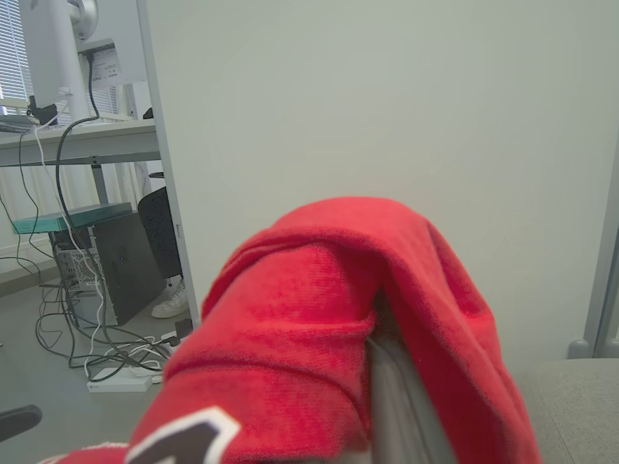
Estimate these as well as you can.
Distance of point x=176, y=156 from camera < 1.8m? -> Yes.
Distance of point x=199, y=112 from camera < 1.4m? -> Yes.
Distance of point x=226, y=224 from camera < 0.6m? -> No.
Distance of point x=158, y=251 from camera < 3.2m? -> Yes.
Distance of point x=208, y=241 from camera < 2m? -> Yes.
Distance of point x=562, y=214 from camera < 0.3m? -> No.
